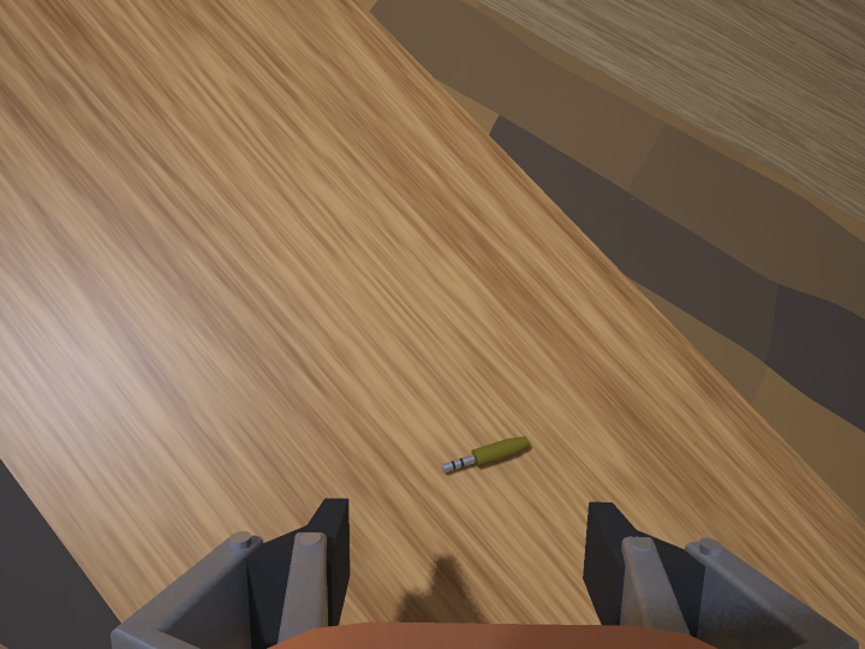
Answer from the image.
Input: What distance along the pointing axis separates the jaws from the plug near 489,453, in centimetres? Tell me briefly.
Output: Approximately 8.0 centimetres.
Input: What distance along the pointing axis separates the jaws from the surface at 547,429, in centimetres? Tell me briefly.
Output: Approximately 9.5 centimetres.
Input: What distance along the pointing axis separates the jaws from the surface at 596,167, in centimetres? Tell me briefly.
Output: Approximately 16.5 centimetres.
